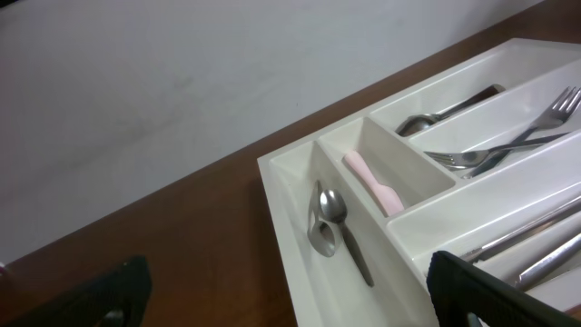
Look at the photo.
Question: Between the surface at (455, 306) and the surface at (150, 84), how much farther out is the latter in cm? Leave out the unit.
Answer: 45.7

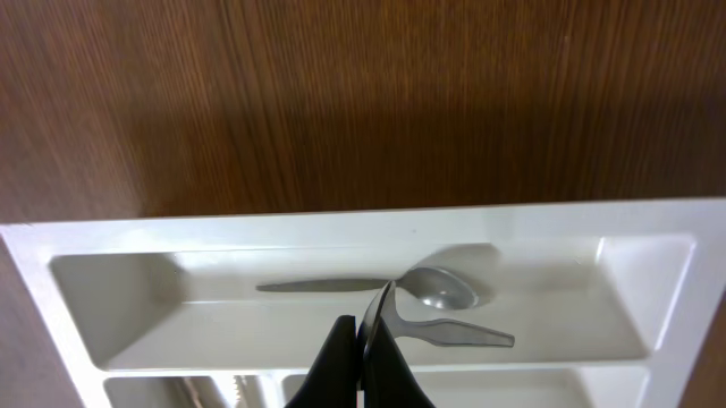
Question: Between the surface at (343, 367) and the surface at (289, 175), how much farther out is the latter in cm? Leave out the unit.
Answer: 13.9

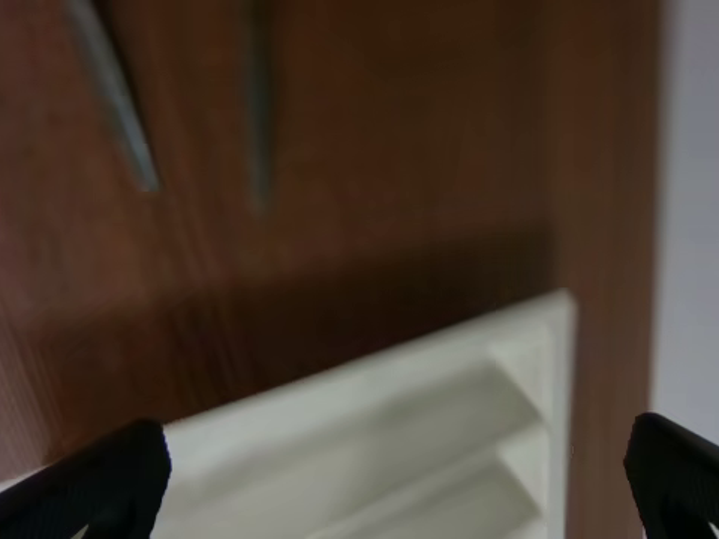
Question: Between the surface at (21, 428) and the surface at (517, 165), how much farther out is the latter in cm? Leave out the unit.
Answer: 9.6

